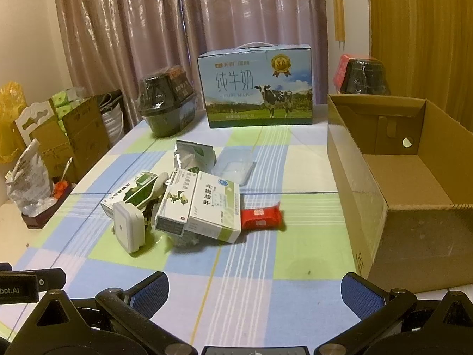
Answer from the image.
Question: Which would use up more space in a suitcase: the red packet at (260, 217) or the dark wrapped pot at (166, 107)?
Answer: the dark wrapped pot

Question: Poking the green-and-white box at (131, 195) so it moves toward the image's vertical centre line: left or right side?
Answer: left

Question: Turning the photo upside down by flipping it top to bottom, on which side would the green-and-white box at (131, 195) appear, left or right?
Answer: left

